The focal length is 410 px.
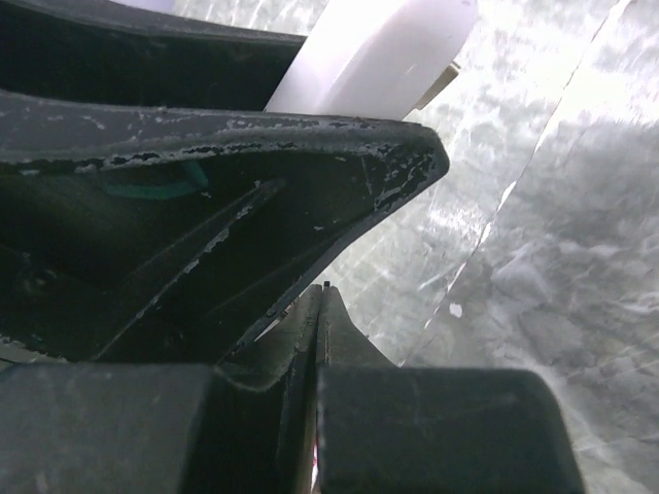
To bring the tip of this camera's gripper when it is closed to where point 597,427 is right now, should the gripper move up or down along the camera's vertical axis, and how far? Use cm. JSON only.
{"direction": "down", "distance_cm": 4.5}

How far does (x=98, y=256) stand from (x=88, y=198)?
1.4cm

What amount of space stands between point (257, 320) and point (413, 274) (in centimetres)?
12.6

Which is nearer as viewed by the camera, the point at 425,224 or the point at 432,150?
the point at 432,150

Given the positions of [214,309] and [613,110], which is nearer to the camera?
[214,309]

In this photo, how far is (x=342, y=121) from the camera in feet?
0.244

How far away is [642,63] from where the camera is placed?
0.419 feet

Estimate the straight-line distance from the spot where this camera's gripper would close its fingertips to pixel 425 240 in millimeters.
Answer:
71

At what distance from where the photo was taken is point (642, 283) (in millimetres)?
128

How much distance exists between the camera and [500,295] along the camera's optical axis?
0.167 metres

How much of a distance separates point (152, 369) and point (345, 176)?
0.054 metres

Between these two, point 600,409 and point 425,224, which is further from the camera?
point 425,224

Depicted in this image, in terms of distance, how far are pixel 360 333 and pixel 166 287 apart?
4.6 cm

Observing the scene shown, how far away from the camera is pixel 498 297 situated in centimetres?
16.7

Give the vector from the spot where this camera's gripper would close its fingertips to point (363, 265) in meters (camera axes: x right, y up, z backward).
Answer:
(0.021, 0.007, -0.083)

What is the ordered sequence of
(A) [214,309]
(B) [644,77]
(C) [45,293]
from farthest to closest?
(B) [644,77] → (A) [214,309] → (C) [45,293]

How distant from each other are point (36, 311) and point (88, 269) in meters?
0.011

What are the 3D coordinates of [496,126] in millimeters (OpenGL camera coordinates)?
(66, 49, -167)

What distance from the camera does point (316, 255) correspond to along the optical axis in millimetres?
90

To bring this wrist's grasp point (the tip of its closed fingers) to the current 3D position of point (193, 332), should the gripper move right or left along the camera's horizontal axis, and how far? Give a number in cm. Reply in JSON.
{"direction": "left", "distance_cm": 2.9}

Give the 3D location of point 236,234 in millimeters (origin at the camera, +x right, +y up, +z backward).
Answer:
(-20, 2, -81)

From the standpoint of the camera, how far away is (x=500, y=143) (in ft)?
0.542

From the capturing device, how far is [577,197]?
0.143 meters

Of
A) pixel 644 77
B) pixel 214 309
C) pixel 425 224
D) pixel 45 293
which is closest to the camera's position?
pixel 45 293

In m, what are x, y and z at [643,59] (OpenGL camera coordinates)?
(0.097, 0.059, -0.127)

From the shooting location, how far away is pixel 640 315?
0.129 meters
